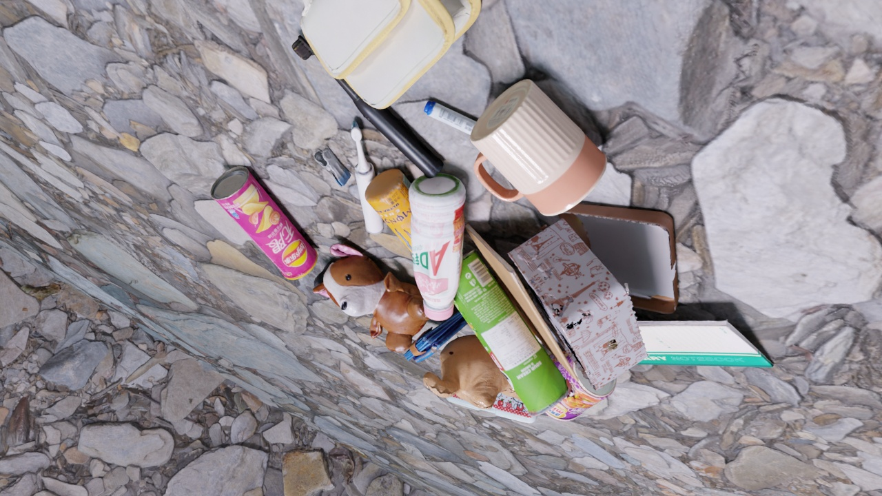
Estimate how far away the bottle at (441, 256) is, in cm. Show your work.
Opposite edges: (437, 174), (437, 321)
Real size parallel to the image plane ≈ 18.5 cm
Size in pixels = 321 − 174 = 147 px
Focal length ≈ 630 px
Distance from the camera = focal length × real size / size in pixels = 630 × 18.5 / 147 = 79.3 cm
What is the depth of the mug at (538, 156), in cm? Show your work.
Opposite edges: (485, 110), (579, 203)
Real size parallel to the image plane ≈ 12.8 cm
Size in pixels = √((579 − 485)² + (203 − 110)²) = 132 px
Distance from the camera = focal length × real size / size in pixels = 630 × 12.8 / 132 = 61.1 cm
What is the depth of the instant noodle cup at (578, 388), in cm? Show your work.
Opposite edges: (545, 413), (616, 380)
Real size parallel to the image plane ≈ 12.2 cm
Size in pixels = √((616 − 545)² + (413 − 380)²) = 78 px
Distance from the camera = focal length × real size / size in pixels = 630 × 12.2 / 78 = 98.5 cm
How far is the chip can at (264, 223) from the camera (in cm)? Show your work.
Opposite edges: (222, 174), (310, 270)
Real size parallel to the image plane ≈ 21.4 cm
Size in pixels = √((310 − 222)² + (270 − 174)²) = 130 px
Distance from the camera = focal length × real size / size in pixels = 630 × 21.4 / 130 = 103.7 cm
